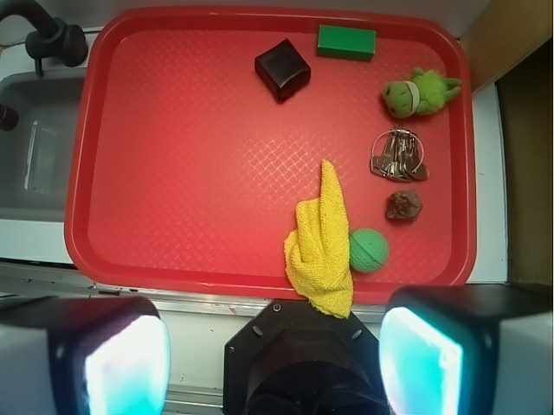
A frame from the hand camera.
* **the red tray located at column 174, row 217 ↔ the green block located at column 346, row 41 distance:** 28 cm
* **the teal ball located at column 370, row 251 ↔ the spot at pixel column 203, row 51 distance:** 30 cm
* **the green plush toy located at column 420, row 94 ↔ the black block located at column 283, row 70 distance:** 15 cm
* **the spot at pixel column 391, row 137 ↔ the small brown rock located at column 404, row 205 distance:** 8 cm
